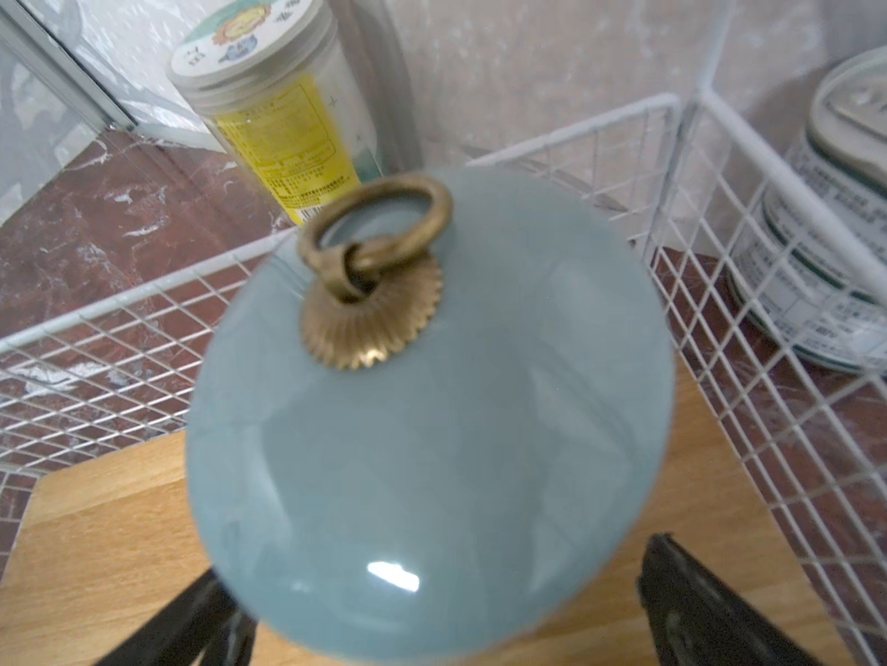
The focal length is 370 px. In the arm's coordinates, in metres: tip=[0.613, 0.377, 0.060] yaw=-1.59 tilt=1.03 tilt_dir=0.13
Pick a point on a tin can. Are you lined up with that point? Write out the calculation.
Tin can: at (883, 231)
Where the gripper would land if it went straight down: (480, 557)
Gap right in the image ≈ 0.116 m
Gap up in the image ≈ 0.065 m
Image right, in the arm's axes = (cos(yaw), sin(yaw)) = (cos(-1.59), sin(-1.59)) = (-0.019, -1.000)
Image up, in the arm's axes = (-sin(yaw), cos(yaw)) = (1.000, -0.019)
Move = gap right * image right + gap up * image up = 0.116 * (-0.019, -1.000) + 0.065 * (1.000, -0.019) = (0.063, -0.117) m
Target = tip + move = (0.613, 0.377) + (0.063, -0.117) = (0.676, 0.260) m
Length of the move = sqrt(0.063^2 + (-0.117)^2) = 0.133 m
Lined up (within 0.02 m)? 0.133 >= 0.02, so no
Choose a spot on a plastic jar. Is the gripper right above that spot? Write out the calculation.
Plastic jar: at (279, 115)
Where the gripper would land if it went straight down: (480, 557)
Gap right in the image ≈ -0.080 m
Gap up in the image ≈ 0.168 m
Image right, in the arm's axes = (cos(yaw), sin(yaw)) = (cos(-1.59), sin(-1.59)) = (-0.019, -1.000)
Image up, in the arm's axes = (-sin(yaw), cos(yaw)) = (1.000, -0.019)
Move = gap right * image right + gap up * image up = -0.080 * (-0.019, -1.000) + 0.168 * (1.000, -0.019) = (0.170, 0.077) m
Target = tip + move = (0.613, 0.377) + (0.170, 0.077) = (0.783, 0.454) m
Length of the move = sqrt(0.170^2 + 0.077^2) = 0.187 m
Lined up (within 0.02 m)? 0.187 >= 0.02, so no
